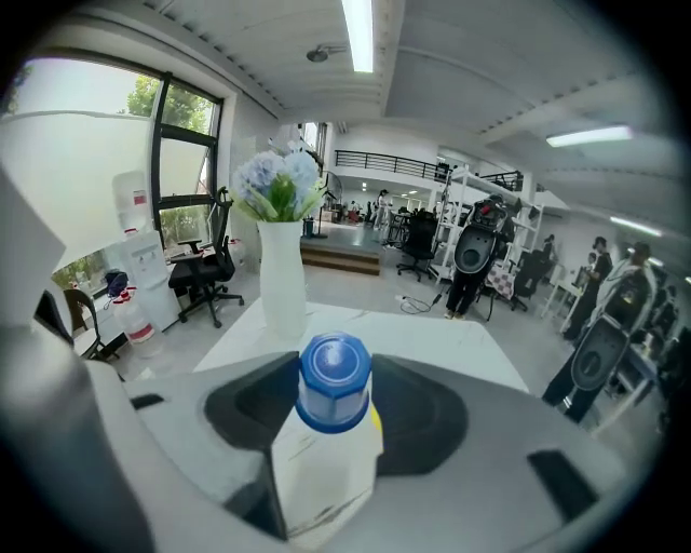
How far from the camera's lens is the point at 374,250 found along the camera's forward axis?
3.135m

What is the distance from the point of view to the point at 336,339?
10.4cm

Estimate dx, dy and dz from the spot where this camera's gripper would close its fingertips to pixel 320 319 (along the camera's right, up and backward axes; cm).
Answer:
(-3.5, -5.5, -29.8)

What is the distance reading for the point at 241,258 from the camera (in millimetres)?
2161

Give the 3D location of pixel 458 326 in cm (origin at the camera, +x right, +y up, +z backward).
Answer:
(35.9, -14.8, -40.6)

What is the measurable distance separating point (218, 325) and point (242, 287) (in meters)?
0.720

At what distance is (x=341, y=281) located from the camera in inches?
90.64

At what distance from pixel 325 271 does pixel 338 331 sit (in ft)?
7.318

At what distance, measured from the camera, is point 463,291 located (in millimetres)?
1527

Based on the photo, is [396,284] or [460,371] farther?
[396,284]

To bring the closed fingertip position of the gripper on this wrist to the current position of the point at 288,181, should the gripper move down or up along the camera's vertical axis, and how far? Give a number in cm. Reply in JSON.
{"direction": "up", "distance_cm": 17.1}

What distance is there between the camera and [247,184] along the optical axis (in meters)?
0.171

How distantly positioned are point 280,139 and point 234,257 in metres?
2.498

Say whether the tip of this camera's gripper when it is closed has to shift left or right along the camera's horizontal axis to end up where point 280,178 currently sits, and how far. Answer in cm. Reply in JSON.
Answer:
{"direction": "left", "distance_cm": 6.1}

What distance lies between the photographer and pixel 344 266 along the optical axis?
2690mm

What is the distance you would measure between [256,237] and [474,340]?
2.373 metres

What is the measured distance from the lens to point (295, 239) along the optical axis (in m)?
0.260

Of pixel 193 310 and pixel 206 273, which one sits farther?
pixel 193 310

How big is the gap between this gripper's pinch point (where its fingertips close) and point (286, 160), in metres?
0.195

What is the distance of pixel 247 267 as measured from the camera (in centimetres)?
225.6

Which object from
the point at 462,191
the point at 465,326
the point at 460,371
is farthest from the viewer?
the point at 462,191

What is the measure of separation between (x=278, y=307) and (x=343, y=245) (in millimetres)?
3005

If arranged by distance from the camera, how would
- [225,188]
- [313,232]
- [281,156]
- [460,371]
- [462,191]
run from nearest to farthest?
[281,156], [460,371], [225,188], [462,191], [313,232]

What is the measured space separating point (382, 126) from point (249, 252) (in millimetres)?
4279

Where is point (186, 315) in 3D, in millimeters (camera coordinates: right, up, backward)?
(-1481, -388, -1244)

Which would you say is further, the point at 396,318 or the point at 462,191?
the point at 462,191

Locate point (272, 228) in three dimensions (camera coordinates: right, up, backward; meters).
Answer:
(-0.096, 0.072, -0.231)
